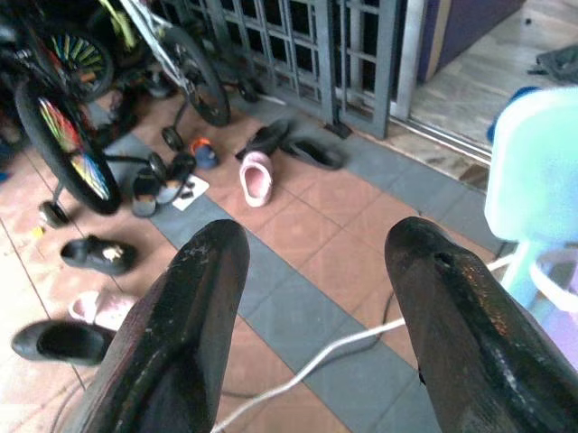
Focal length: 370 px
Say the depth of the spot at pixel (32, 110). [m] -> 0.925 meters
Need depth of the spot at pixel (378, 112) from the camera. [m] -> 1.131 meters
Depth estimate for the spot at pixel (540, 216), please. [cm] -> 40.9 centimeters
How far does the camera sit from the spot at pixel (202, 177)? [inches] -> 48.8 inches
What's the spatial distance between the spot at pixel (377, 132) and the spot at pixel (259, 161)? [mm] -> 393 millimeters
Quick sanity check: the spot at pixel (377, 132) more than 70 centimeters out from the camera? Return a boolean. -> True
